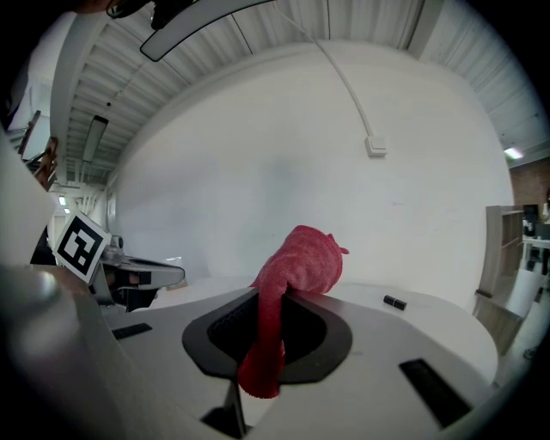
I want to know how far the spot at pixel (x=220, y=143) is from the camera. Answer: 0.669 m
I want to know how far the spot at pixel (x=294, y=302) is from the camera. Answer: 0.078 m
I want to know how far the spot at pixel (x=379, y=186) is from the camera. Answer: 0.459 m
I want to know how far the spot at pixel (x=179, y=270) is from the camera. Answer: 0.156 m
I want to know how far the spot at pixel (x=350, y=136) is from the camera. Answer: 0.481 m
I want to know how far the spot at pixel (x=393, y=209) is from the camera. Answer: 0.444 m
